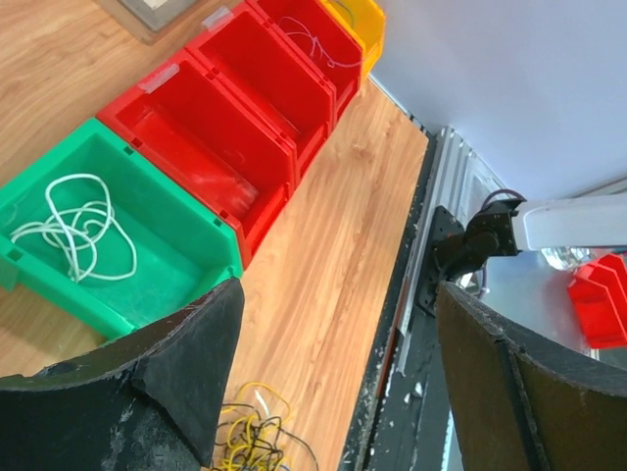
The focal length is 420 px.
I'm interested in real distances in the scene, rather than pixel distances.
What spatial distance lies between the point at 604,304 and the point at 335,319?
66.5 centimetres

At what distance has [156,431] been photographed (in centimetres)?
8.1

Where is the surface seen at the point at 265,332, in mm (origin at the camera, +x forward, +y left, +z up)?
(450, 50, -102)

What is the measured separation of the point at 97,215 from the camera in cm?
38.2

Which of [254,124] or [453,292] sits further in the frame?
[254,124]

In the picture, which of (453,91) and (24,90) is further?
(453,91)

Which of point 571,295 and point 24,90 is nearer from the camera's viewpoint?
point 24,90

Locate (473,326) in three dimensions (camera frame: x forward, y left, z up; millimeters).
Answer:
(104, -41, -23)

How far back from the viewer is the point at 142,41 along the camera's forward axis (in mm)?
475

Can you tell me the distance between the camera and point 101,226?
38.0 cm

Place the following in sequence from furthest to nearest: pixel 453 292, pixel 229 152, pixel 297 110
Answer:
pixel 297 110 > pixel 229 152 > pixel 453 292

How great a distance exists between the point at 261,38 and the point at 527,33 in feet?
1.46

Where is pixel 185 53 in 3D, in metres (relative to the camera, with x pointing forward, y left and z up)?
(0.405, 0.119, 0.170)

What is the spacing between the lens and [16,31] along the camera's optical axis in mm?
401

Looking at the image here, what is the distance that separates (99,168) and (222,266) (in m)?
0.13

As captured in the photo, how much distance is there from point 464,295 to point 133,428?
0.302 ft

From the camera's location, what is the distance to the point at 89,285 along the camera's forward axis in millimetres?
366

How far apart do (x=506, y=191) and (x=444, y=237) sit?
22.2 cm

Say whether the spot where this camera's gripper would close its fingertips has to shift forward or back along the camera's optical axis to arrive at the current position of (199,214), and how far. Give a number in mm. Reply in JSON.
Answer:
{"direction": "forward", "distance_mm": 212}

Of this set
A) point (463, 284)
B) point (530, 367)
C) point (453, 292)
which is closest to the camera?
point (530, 367)

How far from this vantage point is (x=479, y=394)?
0.327 ft

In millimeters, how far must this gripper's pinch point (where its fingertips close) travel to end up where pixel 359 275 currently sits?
413

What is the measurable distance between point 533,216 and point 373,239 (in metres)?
0.21

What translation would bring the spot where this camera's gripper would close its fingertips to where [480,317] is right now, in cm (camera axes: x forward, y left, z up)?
(-4.5, -3.4, -0.2)

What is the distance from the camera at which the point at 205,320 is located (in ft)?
0.36

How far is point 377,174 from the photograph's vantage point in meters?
0.65

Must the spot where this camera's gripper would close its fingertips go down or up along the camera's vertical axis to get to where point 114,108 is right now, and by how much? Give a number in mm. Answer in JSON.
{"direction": "up", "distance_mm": 119}
